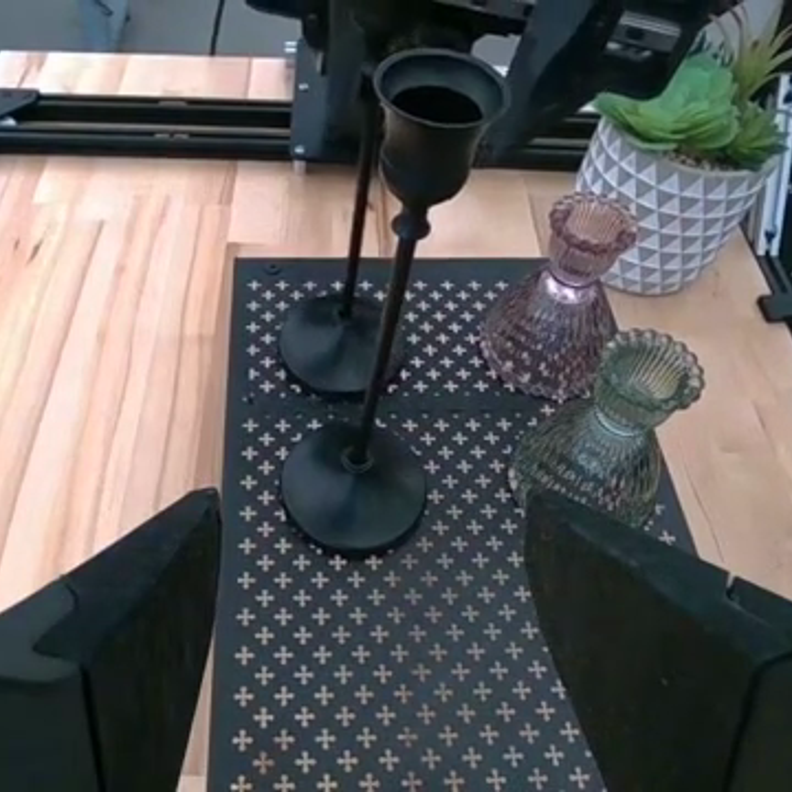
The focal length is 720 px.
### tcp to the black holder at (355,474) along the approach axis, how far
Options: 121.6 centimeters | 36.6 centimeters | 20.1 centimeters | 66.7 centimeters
20.1 centimeters

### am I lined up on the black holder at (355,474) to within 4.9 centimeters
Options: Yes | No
No

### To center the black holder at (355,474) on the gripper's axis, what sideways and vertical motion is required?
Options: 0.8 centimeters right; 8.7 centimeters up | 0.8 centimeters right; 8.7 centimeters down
0.8 centimeters right; 8.7 centimeters down

